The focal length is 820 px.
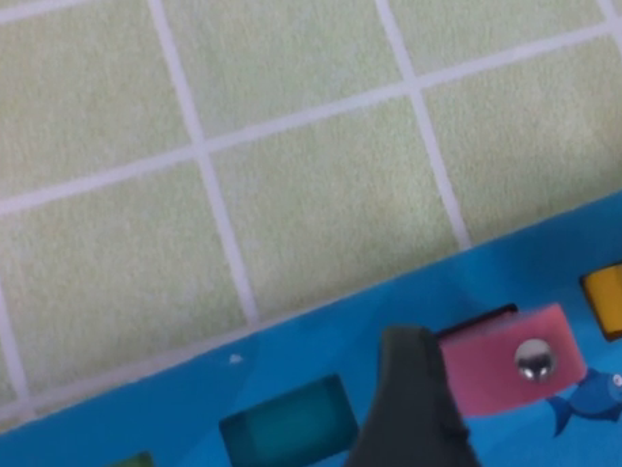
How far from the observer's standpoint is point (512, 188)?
18.2 cm

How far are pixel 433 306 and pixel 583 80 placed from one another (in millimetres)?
64

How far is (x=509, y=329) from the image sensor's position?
13.4 cm

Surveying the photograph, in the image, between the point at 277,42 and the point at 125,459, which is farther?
the point at 277,42

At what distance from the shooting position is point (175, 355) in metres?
0.17

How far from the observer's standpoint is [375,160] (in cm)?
18.2

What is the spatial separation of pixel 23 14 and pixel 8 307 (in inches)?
2.56

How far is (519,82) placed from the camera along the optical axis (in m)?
0.19

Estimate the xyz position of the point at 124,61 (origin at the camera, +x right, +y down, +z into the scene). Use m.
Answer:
(-0.041, -0.038, 0.183)

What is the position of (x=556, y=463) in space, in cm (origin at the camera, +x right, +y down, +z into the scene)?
(4.9, 4.6, 16.8)

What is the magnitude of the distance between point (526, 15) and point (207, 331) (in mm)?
101

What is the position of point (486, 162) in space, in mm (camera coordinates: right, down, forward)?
(39, -16, 183)

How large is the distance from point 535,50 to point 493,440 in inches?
3.40

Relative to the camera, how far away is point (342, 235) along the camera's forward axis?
17.9cm

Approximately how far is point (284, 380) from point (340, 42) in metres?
0.08

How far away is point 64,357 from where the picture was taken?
0.17 metres

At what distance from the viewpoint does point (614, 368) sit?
16.9cm

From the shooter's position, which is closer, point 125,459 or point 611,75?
point 125,459

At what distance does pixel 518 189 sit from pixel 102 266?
0.300 ft

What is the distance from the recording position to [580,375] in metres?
0.13
